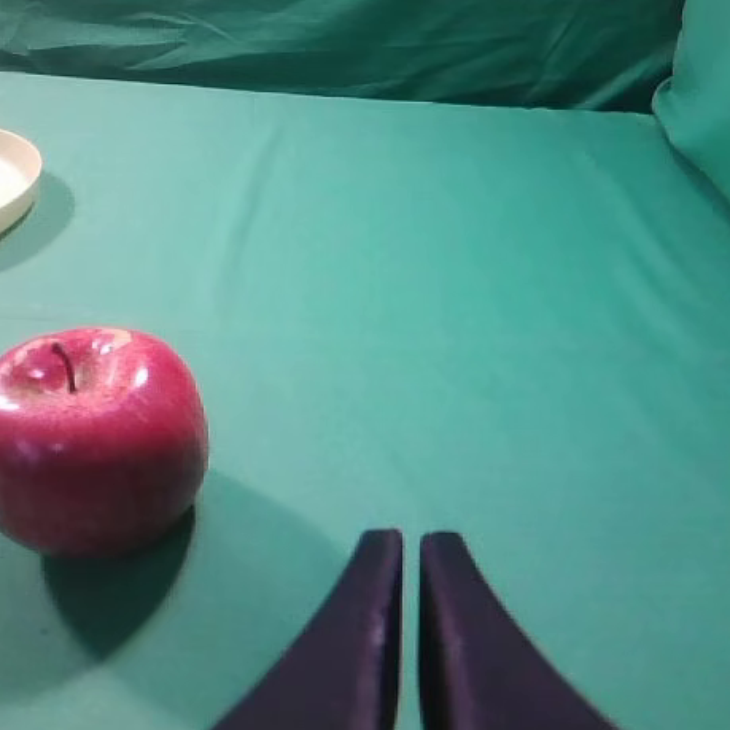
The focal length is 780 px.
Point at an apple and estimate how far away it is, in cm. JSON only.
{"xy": [86, 434], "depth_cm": 24.1}
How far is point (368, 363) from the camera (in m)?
0.379
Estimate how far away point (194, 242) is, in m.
0.464
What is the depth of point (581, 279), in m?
0.447
